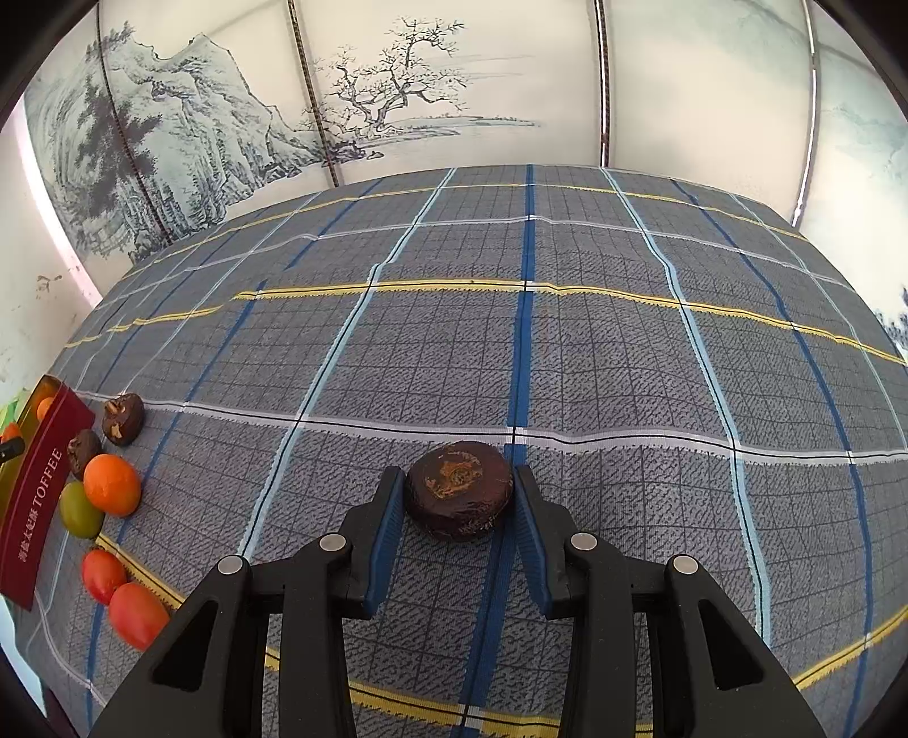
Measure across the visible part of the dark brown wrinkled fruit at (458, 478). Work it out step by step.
Real size ≈ 3.4 cm
Edges: (458, 441), (458, 541)
Size in the image = 541 − 441 = 100 px
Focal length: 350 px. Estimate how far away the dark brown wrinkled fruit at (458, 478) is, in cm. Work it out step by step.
Depth = focal length × real size ÷ size in the image = 350 × 3.4 ÷ 100 = 11.9 cm
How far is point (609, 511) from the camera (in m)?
0.11
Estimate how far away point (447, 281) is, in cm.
22.4
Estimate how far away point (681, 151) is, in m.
0.41
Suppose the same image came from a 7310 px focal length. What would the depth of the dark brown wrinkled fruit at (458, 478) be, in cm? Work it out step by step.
Depth = focal length × real size ÷ size in the image = 7310 × 3.4 ÷ 100 = 248.5 cm
